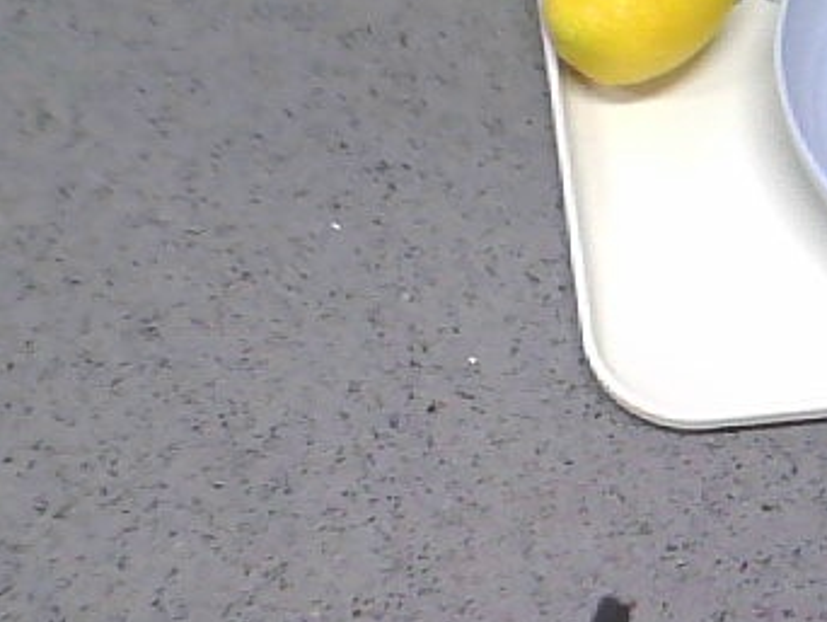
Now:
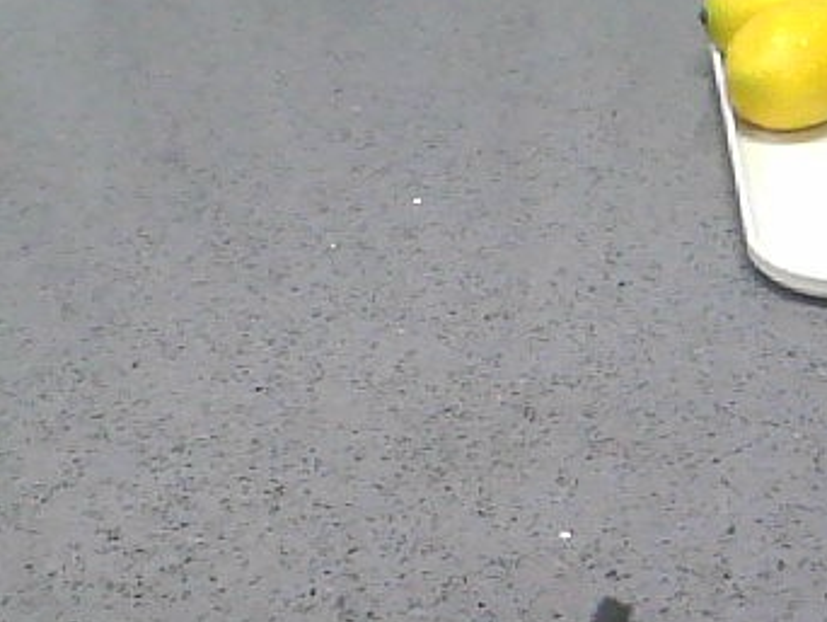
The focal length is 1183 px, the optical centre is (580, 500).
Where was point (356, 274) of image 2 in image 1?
[85, 418]
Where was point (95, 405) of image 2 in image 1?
out of view
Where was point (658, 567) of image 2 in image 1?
out of view
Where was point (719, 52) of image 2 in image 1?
out of view
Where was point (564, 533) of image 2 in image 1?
out of view
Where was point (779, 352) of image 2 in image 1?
[631, 529]
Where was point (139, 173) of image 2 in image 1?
out of view
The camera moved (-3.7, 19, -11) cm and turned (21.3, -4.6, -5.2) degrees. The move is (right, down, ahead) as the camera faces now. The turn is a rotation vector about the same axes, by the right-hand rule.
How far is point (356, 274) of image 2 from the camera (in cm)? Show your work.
Same point in image 1: (85, 418)
Lens distortion: small
With the camera's turn undone = (85, 418) rotated by (-21.3, 4.6, 5.2) degrees = (167, 823)
Shift in y = 823 - 274 = 549 px
Pixels from centre = 823 - 500 = 323 px
Depth = (focal length · move down - pixels from centre · move ahead) / shift = (1183 · 19 - 323 · (-11)) / 549 = (22477 - (-3553)) / 549 = 26030 / 549 = 47.4 cm
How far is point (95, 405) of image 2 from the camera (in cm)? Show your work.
Same point in image 1: out of view, so can't triangulate
Depth by eye ≈ 41.1 cm
